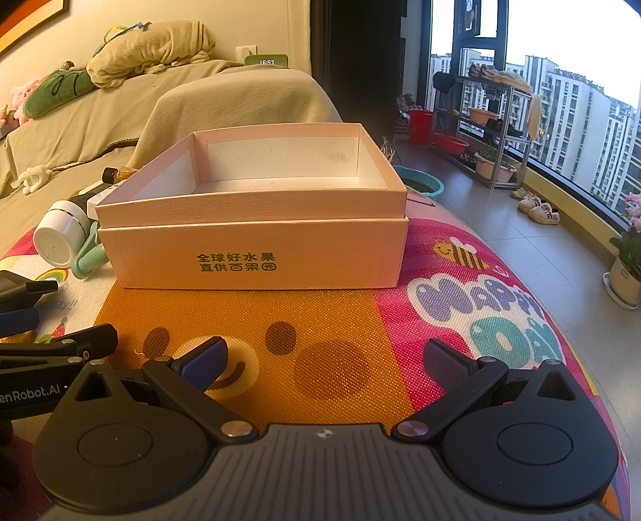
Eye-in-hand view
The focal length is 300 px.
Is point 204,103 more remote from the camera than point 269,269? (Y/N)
Y
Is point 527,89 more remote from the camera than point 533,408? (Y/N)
Y
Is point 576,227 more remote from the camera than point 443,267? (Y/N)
Y
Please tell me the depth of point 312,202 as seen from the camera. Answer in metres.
0.156
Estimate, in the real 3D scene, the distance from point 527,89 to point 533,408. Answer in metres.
2.213
